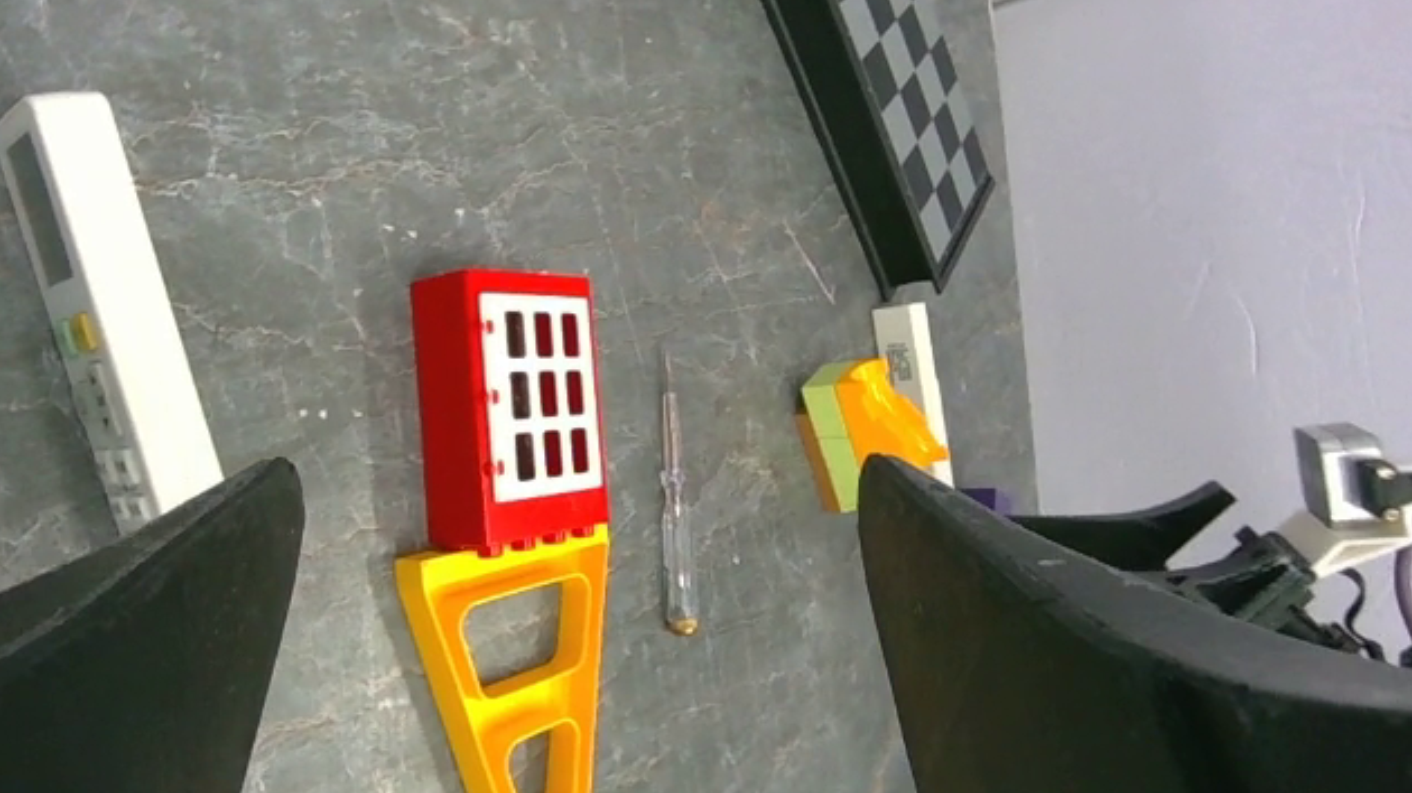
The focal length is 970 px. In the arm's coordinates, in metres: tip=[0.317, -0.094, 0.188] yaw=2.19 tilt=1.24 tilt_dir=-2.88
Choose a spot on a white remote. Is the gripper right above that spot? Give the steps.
White remote: pixel (59, 142)
Spot straight below the gripper: (116, 511)
Gap right in the image ≈ -0.036 m
Gap up in the image ≈ 0.088 m
Image right, in the arm's axes = (cos(yaw), sin(yaw)) = (cos(2.19), sin(2.19)) = (-0.580, 0.814)
Image up, in the arm's axes = (-sin(yaw), cos(yaw)) = (-0.814, -0.580)
Move = gap right × image right + gap up × image up = -0.036 × (-0.580, 0.814) + 0.088 × (-0.814, -0.580) = (-0.051, -0.080) m
New position = tip + move = (0.317, -0.094) + (-0.051, -0.080) = (0.266, -0.174) m
Length of the move = √((-0.051)² + (-0.080)²) = 0.095 m
Lined up (within 0.02 m)? 0.095 ≥ 0.02, so no
